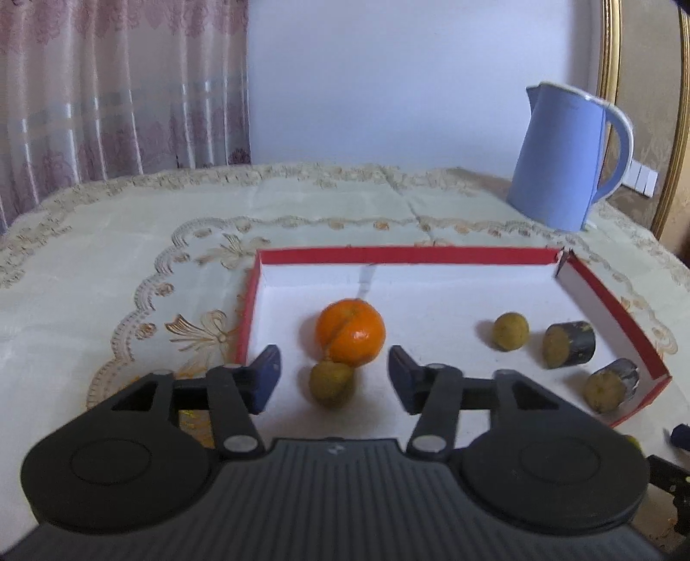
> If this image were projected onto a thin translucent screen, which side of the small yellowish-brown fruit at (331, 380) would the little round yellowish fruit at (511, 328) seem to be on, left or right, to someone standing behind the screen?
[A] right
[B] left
[B] left
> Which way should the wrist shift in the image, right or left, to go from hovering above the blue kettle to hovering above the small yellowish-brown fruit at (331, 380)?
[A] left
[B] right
[A] left
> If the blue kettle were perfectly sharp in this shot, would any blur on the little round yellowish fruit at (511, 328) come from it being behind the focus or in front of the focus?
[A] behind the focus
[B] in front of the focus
[B] in front of the focus
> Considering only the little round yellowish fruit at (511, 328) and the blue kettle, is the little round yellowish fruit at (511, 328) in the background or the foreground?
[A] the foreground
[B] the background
[A] the foreground
